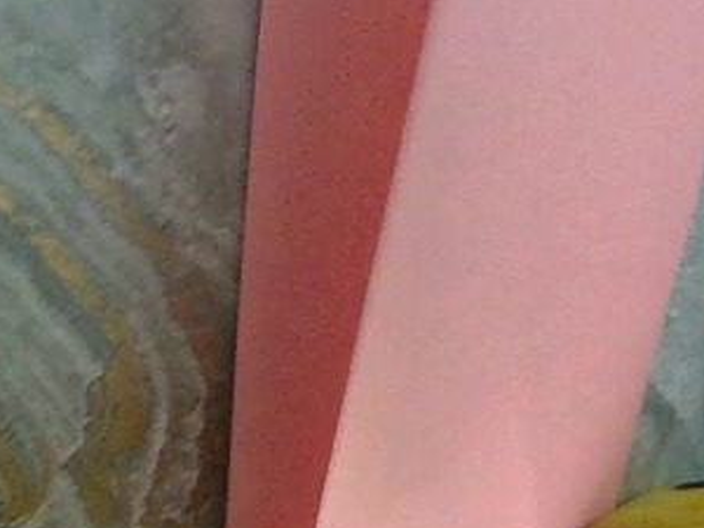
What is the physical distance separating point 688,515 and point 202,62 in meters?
0.121

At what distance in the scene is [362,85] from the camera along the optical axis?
0.288 ft

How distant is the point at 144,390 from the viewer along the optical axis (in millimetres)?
84

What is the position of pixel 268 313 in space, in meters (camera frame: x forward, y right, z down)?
(0.090, -0.008, 0.005)

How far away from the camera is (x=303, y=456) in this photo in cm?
9.2

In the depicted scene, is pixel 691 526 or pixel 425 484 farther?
pixel 691 526

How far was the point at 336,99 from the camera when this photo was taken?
88mm

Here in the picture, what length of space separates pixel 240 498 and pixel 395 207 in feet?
0.108

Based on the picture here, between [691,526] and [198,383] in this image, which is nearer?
[198,383]

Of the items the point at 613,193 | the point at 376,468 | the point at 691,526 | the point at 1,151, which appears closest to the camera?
the point at 1,151

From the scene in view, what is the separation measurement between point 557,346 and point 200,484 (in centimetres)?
5.6

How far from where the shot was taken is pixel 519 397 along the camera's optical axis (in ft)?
0.399

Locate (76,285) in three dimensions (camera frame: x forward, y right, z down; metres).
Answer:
(0.077, -0.022, 0.002)

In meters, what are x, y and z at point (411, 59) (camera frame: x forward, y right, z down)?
(0.088, 0.006, -0.019)

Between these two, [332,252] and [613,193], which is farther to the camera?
[613,193]

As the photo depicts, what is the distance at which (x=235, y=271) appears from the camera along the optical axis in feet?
0.294

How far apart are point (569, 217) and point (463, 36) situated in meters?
0.035

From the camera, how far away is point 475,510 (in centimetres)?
11.9

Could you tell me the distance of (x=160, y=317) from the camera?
0.275 feet

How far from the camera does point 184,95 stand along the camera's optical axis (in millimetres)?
82

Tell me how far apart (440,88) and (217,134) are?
0.072 ft

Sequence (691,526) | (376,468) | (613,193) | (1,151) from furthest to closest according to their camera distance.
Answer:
(691,526), (613,193), (376,468), (1,151)
